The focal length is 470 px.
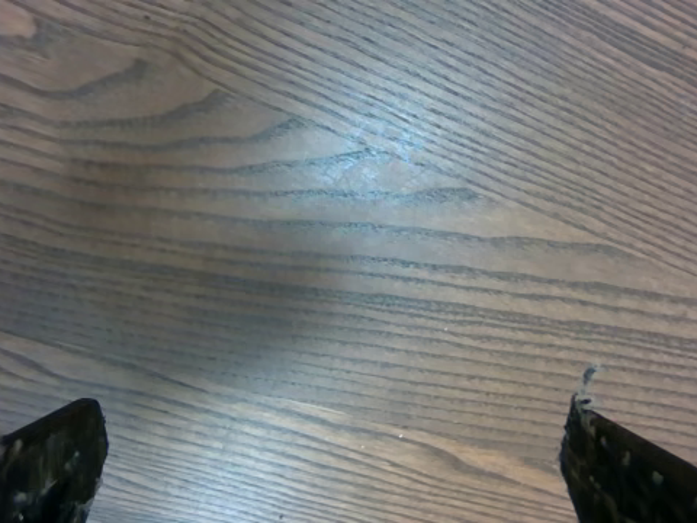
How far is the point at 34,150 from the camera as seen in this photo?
0.17 m

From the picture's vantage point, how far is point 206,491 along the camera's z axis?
0.720 feet

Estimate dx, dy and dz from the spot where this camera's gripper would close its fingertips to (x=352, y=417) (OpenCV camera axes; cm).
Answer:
(0.4, 4.1, 13.1)

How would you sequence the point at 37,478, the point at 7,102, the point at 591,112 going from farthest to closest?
the point at 591,112, the point at 7,102, the point at 37,478

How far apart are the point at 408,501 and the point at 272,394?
9.6 centimetres

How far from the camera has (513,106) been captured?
0.21 metres

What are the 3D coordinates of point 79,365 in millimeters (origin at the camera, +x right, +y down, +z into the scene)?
(-114, 44, 196)

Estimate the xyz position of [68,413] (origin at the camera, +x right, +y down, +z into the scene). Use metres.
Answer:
(-0.050, 0.027, 0.083)

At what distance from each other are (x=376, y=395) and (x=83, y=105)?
0.17m

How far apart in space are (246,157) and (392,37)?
0.08m

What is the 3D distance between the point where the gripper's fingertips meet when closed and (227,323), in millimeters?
120

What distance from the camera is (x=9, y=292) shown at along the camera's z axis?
0.605 ft

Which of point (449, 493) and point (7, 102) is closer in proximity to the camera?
point (7, 102)

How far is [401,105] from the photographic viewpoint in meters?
0.20

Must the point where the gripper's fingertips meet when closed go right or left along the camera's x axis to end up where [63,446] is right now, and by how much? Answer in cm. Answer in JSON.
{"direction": "left", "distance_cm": 4.6}

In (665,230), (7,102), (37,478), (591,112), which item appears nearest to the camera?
(37,478)

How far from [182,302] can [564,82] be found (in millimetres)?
193

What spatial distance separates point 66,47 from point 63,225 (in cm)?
6.7

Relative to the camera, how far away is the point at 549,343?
23.8 cm

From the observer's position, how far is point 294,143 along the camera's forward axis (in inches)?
7.62

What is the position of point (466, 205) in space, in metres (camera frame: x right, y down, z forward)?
(0.053, -0.025, 0.214)

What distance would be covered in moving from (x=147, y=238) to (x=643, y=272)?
0.24m

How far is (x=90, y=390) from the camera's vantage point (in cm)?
19.9

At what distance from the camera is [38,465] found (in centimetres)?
7.3

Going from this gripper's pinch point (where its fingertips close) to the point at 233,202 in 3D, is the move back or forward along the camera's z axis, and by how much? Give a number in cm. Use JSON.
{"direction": "forward", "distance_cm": 9.9}

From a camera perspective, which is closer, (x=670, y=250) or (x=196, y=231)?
(x=196, y=231)

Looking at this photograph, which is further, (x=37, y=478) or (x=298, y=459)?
(x=298, y=459)
